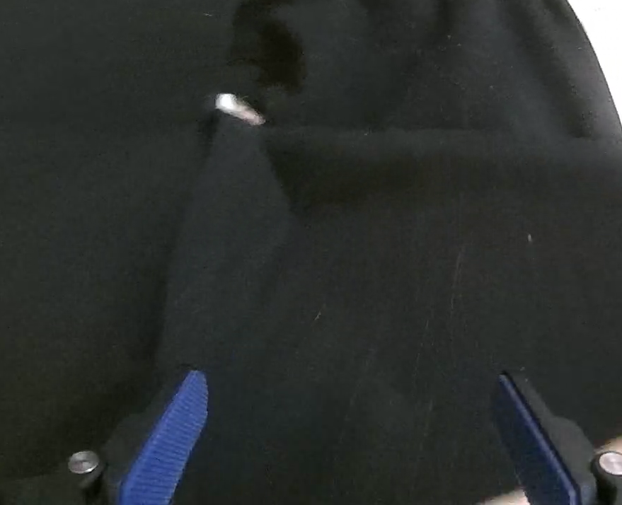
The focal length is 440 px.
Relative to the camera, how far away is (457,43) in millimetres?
204

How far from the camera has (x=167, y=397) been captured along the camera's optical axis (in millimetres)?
98

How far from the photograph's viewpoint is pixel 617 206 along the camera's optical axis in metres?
0.194

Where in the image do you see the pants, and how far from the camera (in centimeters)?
[274,230], 16.6 centimeters

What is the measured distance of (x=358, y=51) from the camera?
0.634 feet

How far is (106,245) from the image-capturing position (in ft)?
0.495

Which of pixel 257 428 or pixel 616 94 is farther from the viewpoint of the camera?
pixel 616 94

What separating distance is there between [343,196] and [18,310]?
0.136 metres

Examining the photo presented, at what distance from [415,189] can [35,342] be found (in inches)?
6.37

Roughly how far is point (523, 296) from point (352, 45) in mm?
141

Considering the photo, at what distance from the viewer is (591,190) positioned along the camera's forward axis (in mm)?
192

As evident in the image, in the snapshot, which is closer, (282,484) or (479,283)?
(282,484)

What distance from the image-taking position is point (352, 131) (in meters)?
0.180

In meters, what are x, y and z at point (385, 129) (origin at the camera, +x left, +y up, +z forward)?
(-0.032, 0.054, 0.184)

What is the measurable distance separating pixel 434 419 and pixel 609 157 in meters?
0.172

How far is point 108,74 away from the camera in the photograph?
6.72 inches

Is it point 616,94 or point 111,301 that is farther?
point 616,94

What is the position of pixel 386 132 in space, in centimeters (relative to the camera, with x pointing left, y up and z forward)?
(-3.2, 5.2, 18.2)
